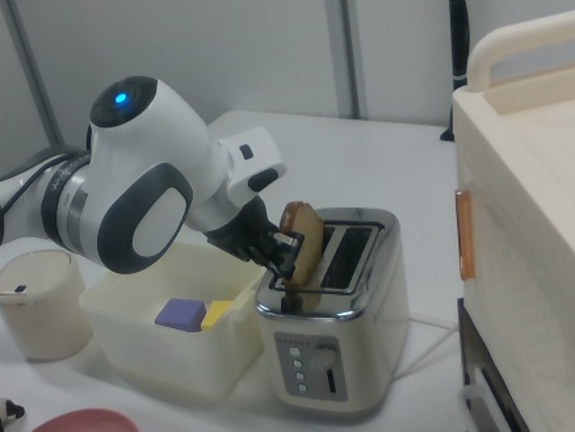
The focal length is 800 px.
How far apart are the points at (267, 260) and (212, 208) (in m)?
0.149
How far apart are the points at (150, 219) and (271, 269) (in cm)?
28.8
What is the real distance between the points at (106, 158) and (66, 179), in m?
0.062
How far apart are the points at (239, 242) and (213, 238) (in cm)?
2.9
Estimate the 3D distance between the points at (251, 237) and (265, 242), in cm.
3.0
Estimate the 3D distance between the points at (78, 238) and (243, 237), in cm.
20.1
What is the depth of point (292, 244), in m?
0.892
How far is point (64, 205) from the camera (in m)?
0.752
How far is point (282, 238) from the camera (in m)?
0.894
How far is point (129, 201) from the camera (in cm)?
72.0
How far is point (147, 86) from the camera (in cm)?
72.5
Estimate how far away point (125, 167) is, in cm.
72.0
